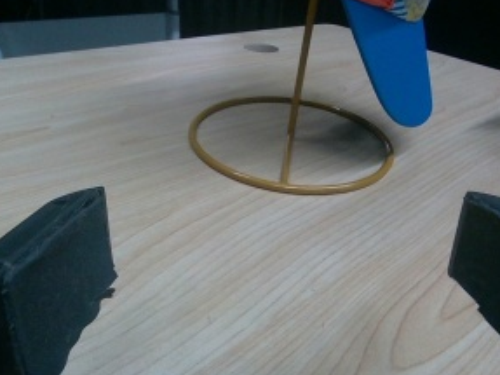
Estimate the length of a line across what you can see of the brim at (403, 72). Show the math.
Actual span ≈ 8.1 cm
Endpoints: (380, 8), (422, 123)
Span in the image = √((422 - 380)² + (123 - 8)²) = 122 px
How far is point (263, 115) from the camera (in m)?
0.338
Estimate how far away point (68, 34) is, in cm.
156.0
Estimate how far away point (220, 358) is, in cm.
14.5
